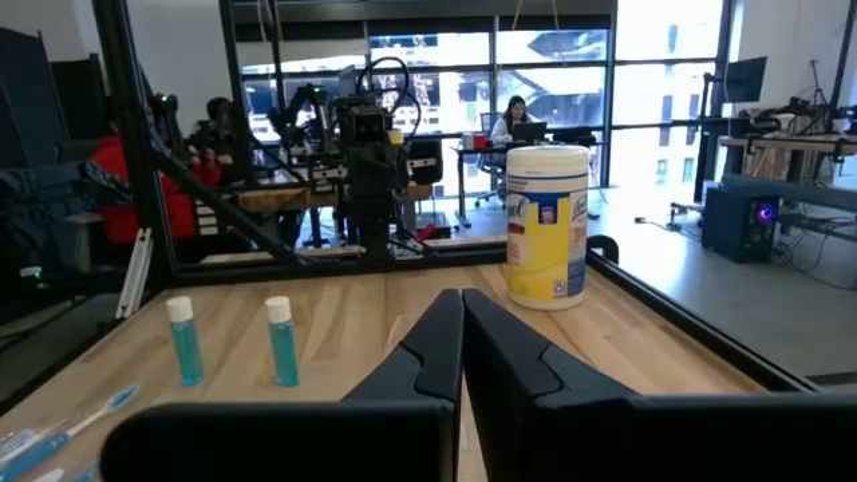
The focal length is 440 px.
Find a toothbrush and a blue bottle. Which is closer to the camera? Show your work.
Toothbrush: pixel (55, 442), depth ≈ 36.9 cm
Blue bottle: pixel (180, 307), depth ≈ 43.9 cm
Depths: 36.9 < 43.9
Closer to the camera: toothbrush
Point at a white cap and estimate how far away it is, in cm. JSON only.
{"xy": [277, 303], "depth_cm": 42.8}
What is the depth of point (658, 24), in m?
4.516
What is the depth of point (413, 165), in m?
0.620
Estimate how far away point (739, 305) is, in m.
2.346
